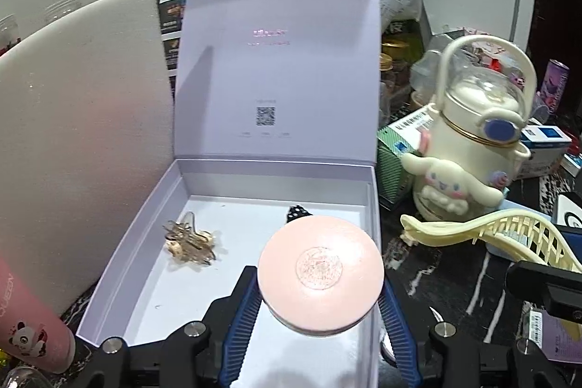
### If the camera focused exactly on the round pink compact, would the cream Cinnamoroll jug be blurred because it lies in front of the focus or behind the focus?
Behind the focus.

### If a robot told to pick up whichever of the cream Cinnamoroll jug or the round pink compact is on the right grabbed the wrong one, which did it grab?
The round pink compact.

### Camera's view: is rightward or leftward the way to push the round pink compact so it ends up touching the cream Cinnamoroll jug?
Rightward.

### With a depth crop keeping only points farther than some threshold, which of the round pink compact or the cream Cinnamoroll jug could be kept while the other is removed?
The cream Cinnamoroll jug.

